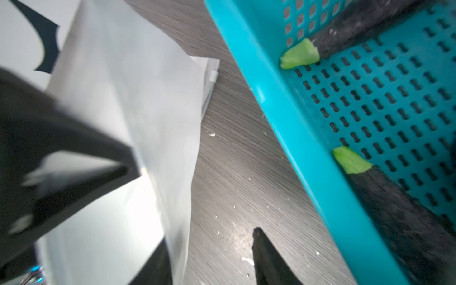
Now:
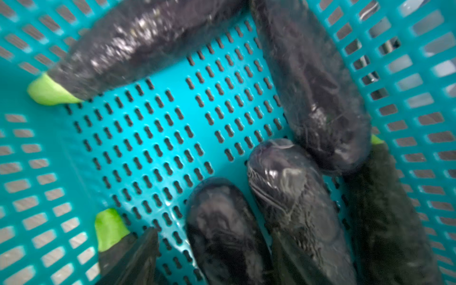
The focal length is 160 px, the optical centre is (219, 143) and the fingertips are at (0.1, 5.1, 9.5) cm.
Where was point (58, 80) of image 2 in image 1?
[318, 44]
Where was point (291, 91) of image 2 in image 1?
out of view
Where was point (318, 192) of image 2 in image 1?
out of view
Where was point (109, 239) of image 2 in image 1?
[358, 165]
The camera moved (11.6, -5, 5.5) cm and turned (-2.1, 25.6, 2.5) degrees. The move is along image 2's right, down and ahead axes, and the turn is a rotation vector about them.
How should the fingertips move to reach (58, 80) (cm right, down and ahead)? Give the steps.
In image 1: (318, 44)
Lens distortion: small
Corrected for the turn = (318, 44) rotated by (2.1, -25.6, -2.5) degrees = (234, 48)
Disparity in x = 234 - 58 = 176 px
Pixels from centre = 234 - 219 = 15 px
Depth = (focal length * move right - pixels from centre * move ahead) / disparity = (160 * 11.6 - 15 * 5.5) / 176 = (1856 - 82.5) / 176 = 1773.5 / 176 = 10.1 cm
Right of the camera: about -10.2 cm
Down from the camera: about -3.7 cm
Offset = (right, down, depth) - fingertips = (-10.2, -3.7, 10.1) - (0.1, 5.1, 9.5) = (-10.3, -8.8, 0.6) cm
Between the fingers? no
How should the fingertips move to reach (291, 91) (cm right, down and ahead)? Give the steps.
In image 1: out of view, so can't triangulate
Depth: about 9.5 cm
Right of the camera: about 4.3 cm
Down from the camera: about -2.9 cm
Offset = (right, down, depth) - fingertips = (4.3, -2.9, 9.5) - (0.1, 5.1, 9.5) = (4.2, -8.0, 0.0) cm
Between the fingers? no
